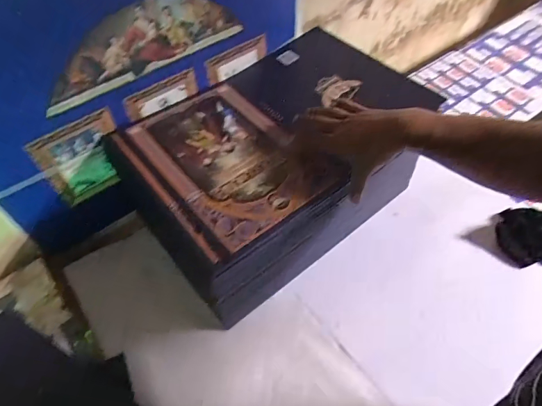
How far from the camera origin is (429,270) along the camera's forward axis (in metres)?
0.70

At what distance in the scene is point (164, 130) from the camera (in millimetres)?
619

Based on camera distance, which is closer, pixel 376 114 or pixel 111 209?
pixel 376 114

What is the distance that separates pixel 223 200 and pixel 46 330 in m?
0.34

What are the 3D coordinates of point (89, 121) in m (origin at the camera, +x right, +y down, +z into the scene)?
(-0.269, -0.121, 0.591)

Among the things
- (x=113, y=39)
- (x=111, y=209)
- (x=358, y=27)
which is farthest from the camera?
(x=358, y=27)

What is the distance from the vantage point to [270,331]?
62.0cm

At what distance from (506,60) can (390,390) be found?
89.3 cm

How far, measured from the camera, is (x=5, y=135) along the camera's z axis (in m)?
0.53

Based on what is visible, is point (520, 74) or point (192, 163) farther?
point (520, 74)

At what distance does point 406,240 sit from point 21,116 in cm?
64.0

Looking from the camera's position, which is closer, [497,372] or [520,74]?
[497,372]

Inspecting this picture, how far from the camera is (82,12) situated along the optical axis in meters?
0.49

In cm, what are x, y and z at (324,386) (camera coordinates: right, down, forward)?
(7.8, 26.8, 58.1)

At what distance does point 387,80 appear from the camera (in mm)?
660

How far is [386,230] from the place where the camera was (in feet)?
2.43

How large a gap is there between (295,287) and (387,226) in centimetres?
21.2

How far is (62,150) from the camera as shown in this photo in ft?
1.94

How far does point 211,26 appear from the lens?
0.65 meters

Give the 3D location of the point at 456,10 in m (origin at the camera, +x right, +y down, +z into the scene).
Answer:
(0.511, -0.530, 1.093)

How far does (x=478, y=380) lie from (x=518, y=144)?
33.5 cm

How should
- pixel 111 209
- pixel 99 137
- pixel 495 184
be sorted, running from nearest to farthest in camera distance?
pixel 495 184 → pixel 99 137 → pixel 111 209

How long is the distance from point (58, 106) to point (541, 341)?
768 millimetres
